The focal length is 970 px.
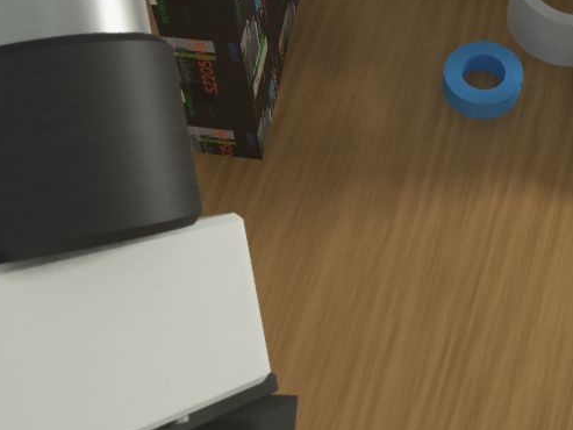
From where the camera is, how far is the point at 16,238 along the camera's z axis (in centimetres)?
23.3

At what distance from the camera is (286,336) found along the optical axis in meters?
0.65

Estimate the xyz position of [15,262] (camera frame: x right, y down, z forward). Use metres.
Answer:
(-0.068, 0.012, 0.241)

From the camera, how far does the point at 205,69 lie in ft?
2.04

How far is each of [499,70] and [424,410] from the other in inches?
10.50

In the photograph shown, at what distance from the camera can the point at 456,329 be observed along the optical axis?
0.64 m

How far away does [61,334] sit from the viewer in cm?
24.6

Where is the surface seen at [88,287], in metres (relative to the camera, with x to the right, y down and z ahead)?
(-0.052, 0.019, 0.254)

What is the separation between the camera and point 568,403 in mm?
612

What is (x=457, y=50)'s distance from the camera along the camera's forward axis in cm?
72.4

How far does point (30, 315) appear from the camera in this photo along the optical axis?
0.24 meters

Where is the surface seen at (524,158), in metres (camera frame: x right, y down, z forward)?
(0.172, -0.041, 0.698)

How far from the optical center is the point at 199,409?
0.944 ft
